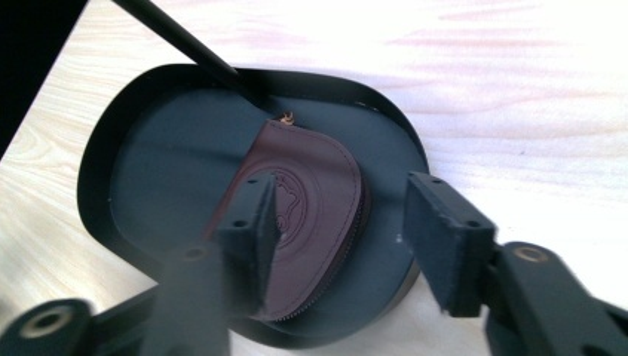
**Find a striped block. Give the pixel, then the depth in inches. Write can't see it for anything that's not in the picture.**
can't see it

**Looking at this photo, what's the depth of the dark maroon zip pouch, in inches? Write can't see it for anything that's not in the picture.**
The dark maroon zip pouch is at a depth of 6.7in.

